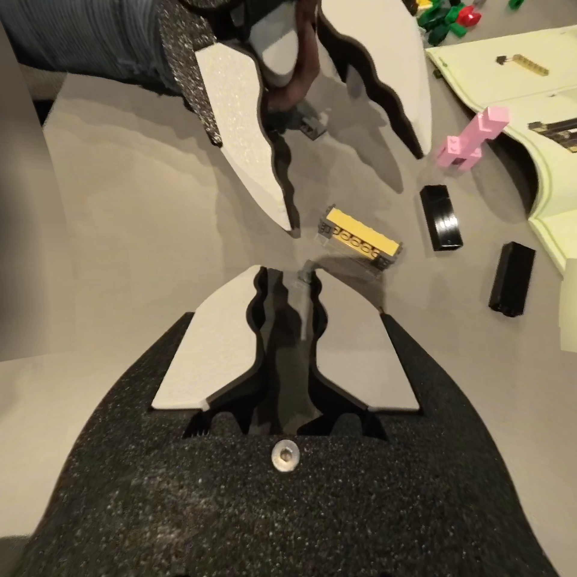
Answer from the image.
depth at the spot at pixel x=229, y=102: 12.0 centimeters
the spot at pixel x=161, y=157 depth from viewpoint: 18.8 centimeters
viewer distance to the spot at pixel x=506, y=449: 13.6 centimeters
